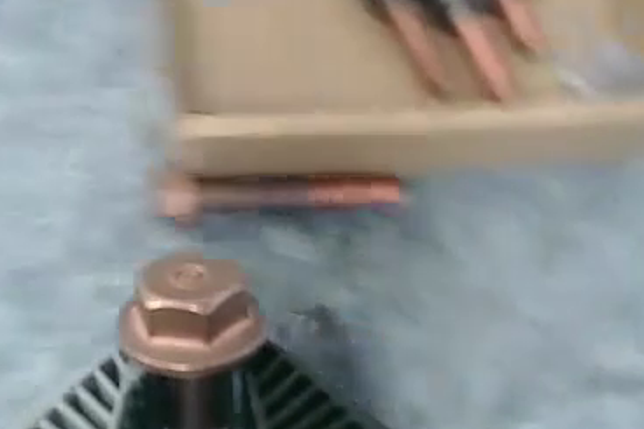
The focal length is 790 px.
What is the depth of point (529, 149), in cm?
22.9
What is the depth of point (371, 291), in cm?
23.4
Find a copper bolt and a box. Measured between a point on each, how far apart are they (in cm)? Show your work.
Copper bolt: pixel (186, 196), depth ≈ 23.2 cm
Box: pixel (291, 83), depth ≈ 25.4 cm
Offset in the image plane ≈ 5.0 cm
Depth offset = 25.4 - 23.2 = 2.2 cm
Straight-line distance = √(offset in the image plane² + depth offset²) = √(5.0² + 2.2²) = 5.5 cm
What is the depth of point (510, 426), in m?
0.224
